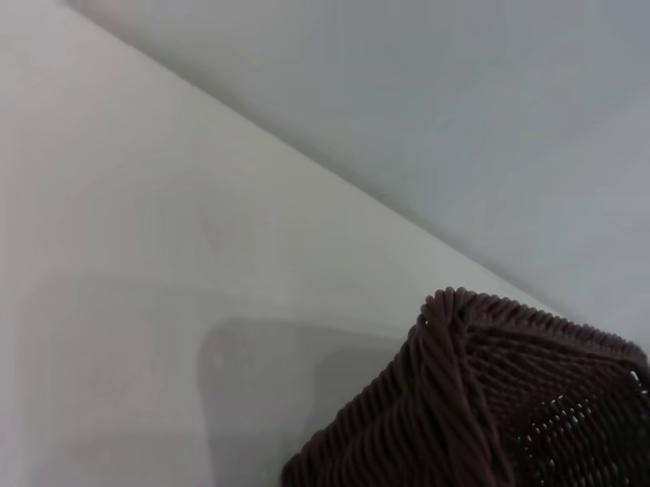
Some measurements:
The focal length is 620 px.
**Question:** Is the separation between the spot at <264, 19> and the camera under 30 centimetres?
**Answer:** no

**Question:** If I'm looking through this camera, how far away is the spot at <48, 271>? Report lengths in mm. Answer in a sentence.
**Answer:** Along the camera's viewing axis, the spot at <48, 271> is 231 millimetres out.

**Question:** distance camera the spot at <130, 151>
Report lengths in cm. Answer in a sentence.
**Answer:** Measured from the camera, the spot at <130, 151> is 29.9 centimetres away.

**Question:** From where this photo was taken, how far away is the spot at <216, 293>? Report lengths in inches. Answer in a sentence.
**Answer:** In this image, the depth of the spot at <216, 293> is roughly 11.5 inches.

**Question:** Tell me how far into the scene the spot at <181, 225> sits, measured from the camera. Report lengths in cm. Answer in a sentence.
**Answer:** Measured from the camera, the spot at <181, 225> is 29.8 centimetres away.

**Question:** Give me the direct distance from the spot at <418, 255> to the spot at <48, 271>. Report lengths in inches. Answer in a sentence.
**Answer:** As the crow flies, the spot at <418, 255> to the spot at <48, 271> is 12.6 inches.

